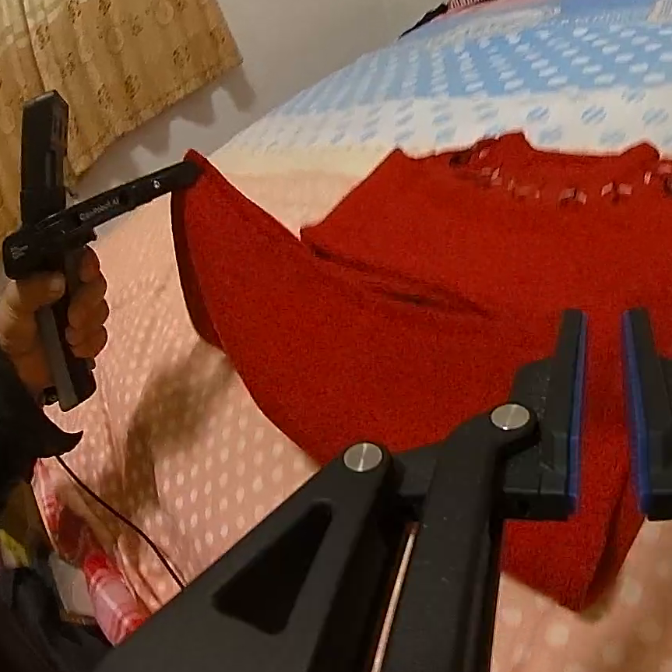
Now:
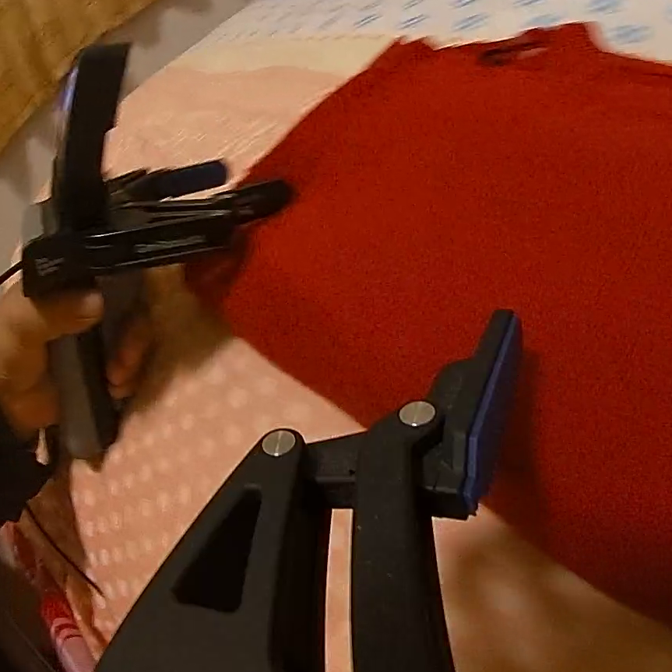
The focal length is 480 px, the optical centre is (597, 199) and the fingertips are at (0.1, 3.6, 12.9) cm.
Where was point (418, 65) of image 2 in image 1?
[408, 169]
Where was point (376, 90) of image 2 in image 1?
[381, 189]
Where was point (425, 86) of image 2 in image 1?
[414, 184]
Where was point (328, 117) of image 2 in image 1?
[349, 210]
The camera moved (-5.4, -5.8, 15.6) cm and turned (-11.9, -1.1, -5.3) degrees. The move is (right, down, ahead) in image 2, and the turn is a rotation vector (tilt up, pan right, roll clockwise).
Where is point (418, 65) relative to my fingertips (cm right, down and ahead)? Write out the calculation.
In image 1: (408, 169)
Lens distortion: too large to triangulate
Depth by eye ≈ 30.2 cm
Right of the camera ≈ -12.2 cm
Down from the camera ≈ -9.1 cm
From the fingertips = (right, down, depth) − fingertips = (-12.2, -9.1, 30.2) − (0.1, 3.6, 12.9) = (-12.3, -12.7, 17.3) cm
Would the fingertips close on that exact spot? no
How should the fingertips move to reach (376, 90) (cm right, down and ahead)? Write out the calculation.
In image 1: (381, 189)
Lens distortion: too large to triangulate
Depth by eye ≈ 28.0 cm
Right of the camera ≈ -14.2 cm
Down from the camera ≈ -7.0 cm
From the fingertips = (right, down, depth) − fingertips = (-14.2, -7.0, 28.0) − (0.1, 3.6, 12.9) = (-14.3, -10.6, 15.1) cm
Would the fingertips close on that exact spot? no
